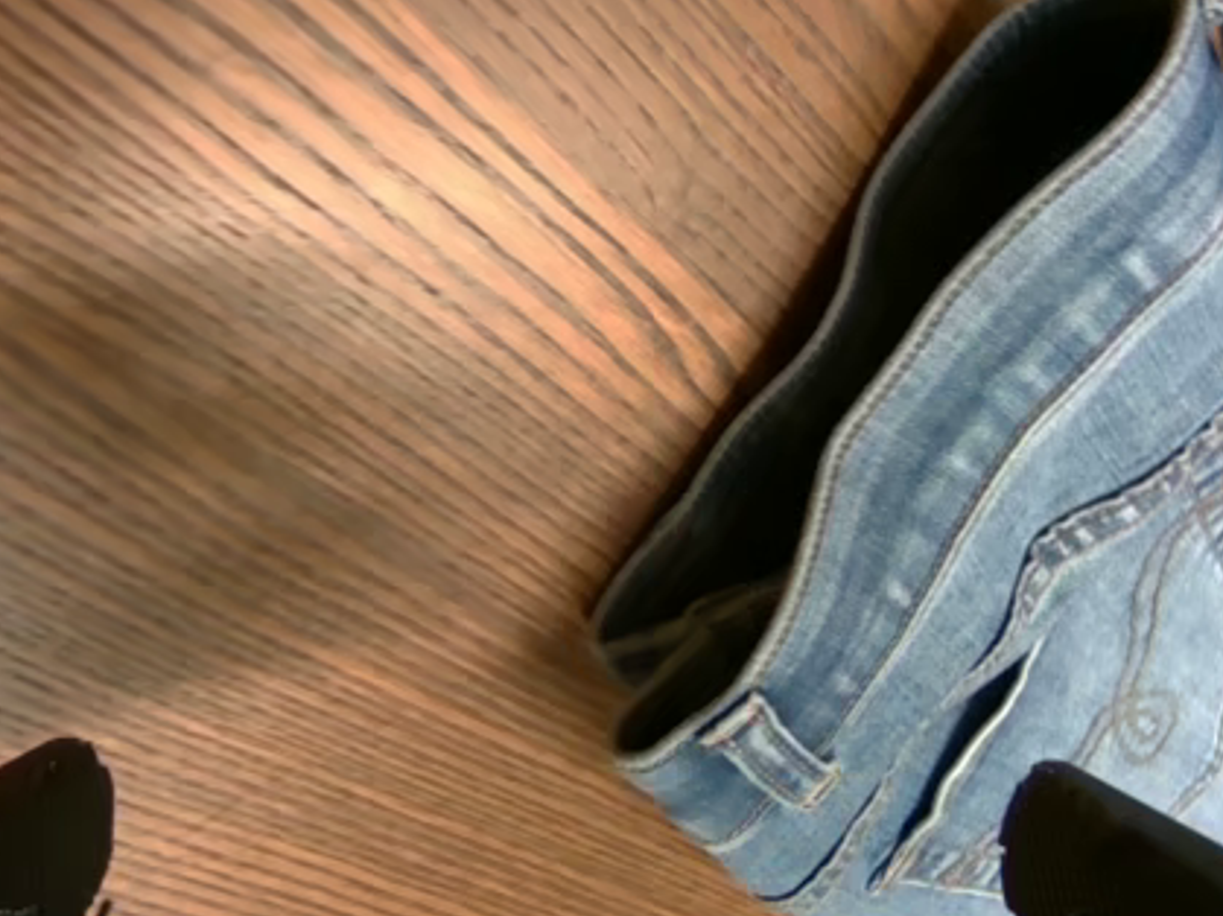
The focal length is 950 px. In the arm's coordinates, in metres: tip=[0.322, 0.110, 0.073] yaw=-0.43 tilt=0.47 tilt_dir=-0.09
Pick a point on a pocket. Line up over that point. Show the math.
Pocket: pixel (1174, 628)
Spot straight below the gripper: (350, 515)
Gap right in the picture ≈ 0.235 m
Gap up in the picture ≈ -0.066 m
Picture right, in the arm's axes = (cos(yaw), sin(yaw)) = (cos(-0.43), sin(-0.43)) = (0.909, -0.417)
Picture up, in the arm's axes = (-sin(yaw), cos(yaw)) = (0.417, 0.909)
Move = gap right * picture right + gap up * picture up = 0.235 * (0.909, -0.417) + (-0.066) * (0.417, 0.909) = (0.186, -0.158) m
Target = tip + move = (0.322, 0.110) + (0.186, -0.158) = (0.508, -0.048) m
Distance to move = sqrt(0.186^2 + (-0.158)^2) = 0.244 m
Lined up already (within 0.02 m)? 0.244 >= 0.02, so no
